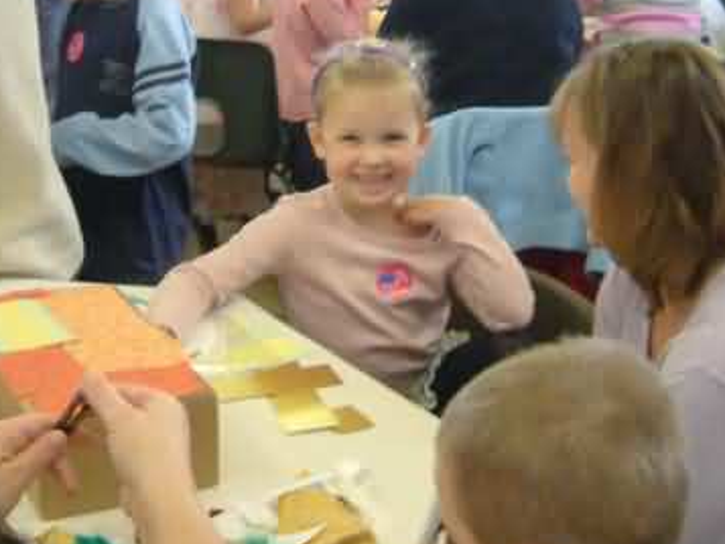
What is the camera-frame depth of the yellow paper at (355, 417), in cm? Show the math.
Edges: (336, 422), (373, 422)
Real size across the line of sight ~ 4.6 cm
Apparent size = 373 - 336 = 37 px
Focal length ~ 1450 px
Depth = focal length * real size / apparent size = 1450 * 4.6 / 37 = 180.3 cm
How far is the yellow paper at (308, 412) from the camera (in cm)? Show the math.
Edges: (274, 412), (334, 412)
Real size across the line of sight ~ 7.4 cm
Apparent size = 334 - 274 = 60 px
Depth = focal length * real size / apparent size = 1450 * 7.4 / 60 = 178.8 cm
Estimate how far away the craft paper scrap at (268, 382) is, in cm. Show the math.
Edges: (214, 390), (335, 371)
Real size across the line of sight ~ 15.8 cm
Apparent size = sqrt((335 - 214)**2 + (390 - 371)**2) = 122 px
Depth = focal length * real size / apparent size = 1450 * 15.8 / 122 = 187.8 cm
